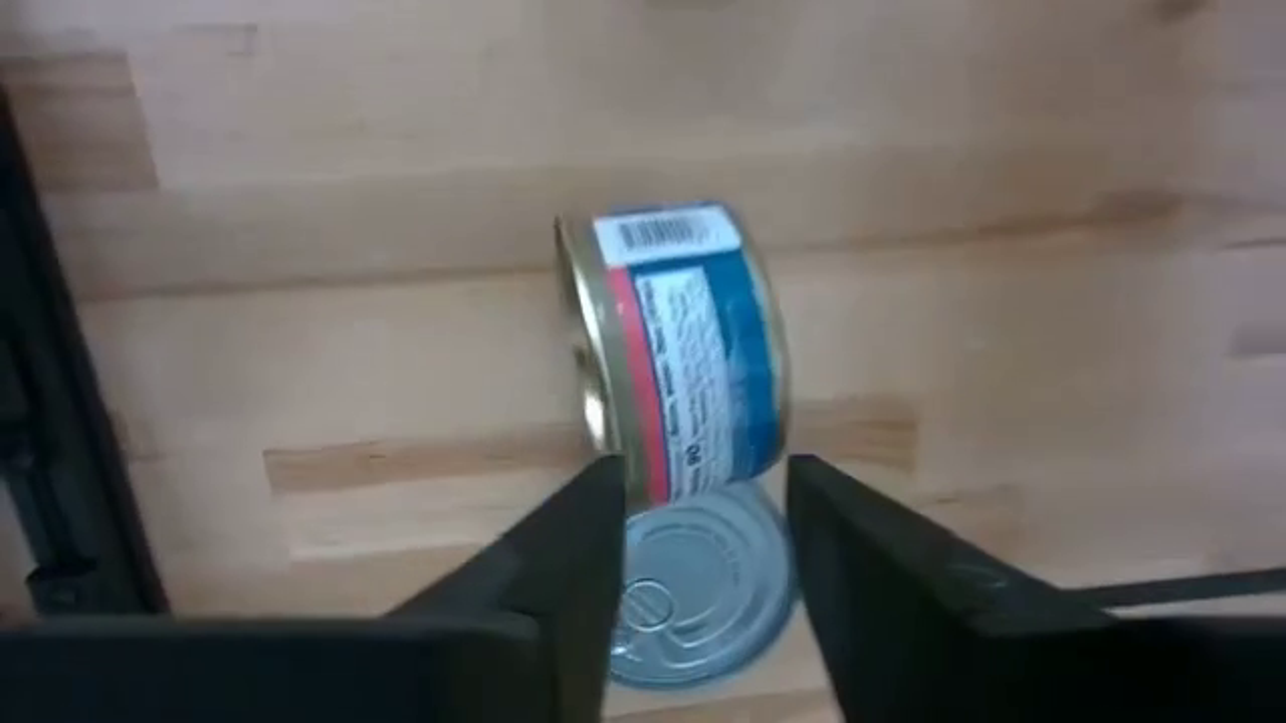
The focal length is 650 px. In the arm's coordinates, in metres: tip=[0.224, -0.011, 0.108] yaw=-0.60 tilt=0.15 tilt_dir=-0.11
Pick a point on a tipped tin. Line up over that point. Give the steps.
Tipped tin: at (674, 372)
Spot straight below the gripper: (678, 420)
Error right in the picture ≈ -0.001 m
Error up in the picture ≈ 0.010 m
Picture right, in the arm's axes = (cos(yaw), sin(yaw)) = (cos(-0.60), sin(-0.60)) = (0.825, -0.565)
Picture up, in the arm's axes = (-sin(yaw), cos(yaw)) = (0.565, 0.825)
Move = error right × picture right + error up × picture up = -0.001 × (0.825, -0.565) + 0.010 × (0.565, 0.825) = (0.005, 0.009) m
Target = tip + move = (0.224, -0.011) + (0.005, 0.009) = (0.229, -0.002) m
Length of the move = √(0.005² + 0.009²) = 0.010 m
Lined up already (within 0.02 m)? 0.010 < 0.02, so yes
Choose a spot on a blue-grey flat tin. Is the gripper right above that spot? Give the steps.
Blue-grey flat tin: at (684, 585)
Spot straight below the gripper: (678, 420)
Error right in the picture ≈ 0.014 m
Error up in the picture ≈ -0.084 m
Picture right, in the arm's axes = (cos(yaw), sin(yaw)) = (cos(-0.60), sin(-0.60)) = (0.825, -0.565)
Picture up, in the arm's axes = (-sin(yaw), cos(yaw)) = (0.565, 0.825)
Move = error right × picture right + error up × picture up = 0.014 × (0.825, -0.565) + (-0.084) × (0.565, 0.825) = (-0.036, -0.077) m
Target = tip + move = (0.224, -0.011) + (-0.036, -0.077) = (0.188, -0.088) m
Length of the move = √((-0.036)² + (-0.077)²) = 0.085 m
Lined up (within 0.02 m)? 0.085 ≥ 0.02, so no
